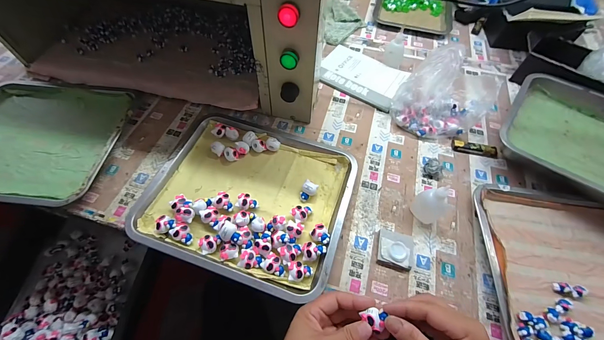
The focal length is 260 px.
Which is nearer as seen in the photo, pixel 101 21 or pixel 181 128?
pixel 181 128

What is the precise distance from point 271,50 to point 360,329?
1.285ft

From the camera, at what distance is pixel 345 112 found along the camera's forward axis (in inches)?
21.32

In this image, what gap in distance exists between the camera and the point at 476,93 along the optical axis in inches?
22.25

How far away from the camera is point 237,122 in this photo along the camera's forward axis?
0.50 m

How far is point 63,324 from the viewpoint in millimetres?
493

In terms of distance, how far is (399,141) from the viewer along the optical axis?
0.51 metres

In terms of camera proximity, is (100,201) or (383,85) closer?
(100,201)

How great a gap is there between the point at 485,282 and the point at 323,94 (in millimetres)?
435

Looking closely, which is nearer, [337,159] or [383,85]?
[337,159]

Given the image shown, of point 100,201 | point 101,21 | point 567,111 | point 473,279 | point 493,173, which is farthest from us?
point 101,21

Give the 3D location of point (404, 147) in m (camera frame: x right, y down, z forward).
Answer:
(0.197, -0.044, 0.501)

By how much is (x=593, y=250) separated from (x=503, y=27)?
0.52 meters

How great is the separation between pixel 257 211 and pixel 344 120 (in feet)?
0.84

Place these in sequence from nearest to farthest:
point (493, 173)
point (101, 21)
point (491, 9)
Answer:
point (493, 173) → point (101, 21) → point (491, 9)

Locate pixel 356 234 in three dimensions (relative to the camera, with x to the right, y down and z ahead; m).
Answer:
(0.084, 0.100, 0.405)

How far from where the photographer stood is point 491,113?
55.9cm

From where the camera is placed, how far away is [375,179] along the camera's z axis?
461 millimetres

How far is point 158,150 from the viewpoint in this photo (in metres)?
0.47

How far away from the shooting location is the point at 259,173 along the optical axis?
1.484ft

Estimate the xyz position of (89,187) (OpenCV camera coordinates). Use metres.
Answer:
(-0.344, 0.028, 0.422)

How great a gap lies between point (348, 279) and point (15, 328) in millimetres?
648

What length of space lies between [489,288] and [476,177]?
0.19 metres
